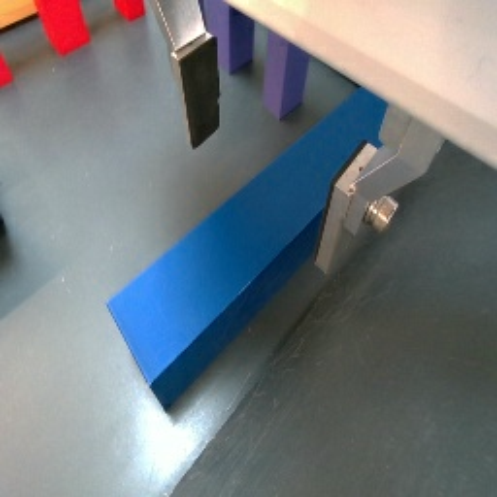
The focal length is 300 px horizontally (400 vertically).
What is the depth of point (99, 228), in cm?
20.1
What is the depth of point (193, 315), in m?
0.137
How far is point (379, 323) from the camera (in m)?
0.137
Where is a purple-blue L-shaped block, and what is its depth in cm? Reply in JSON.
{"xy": [179, 313], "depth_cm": 13.8}
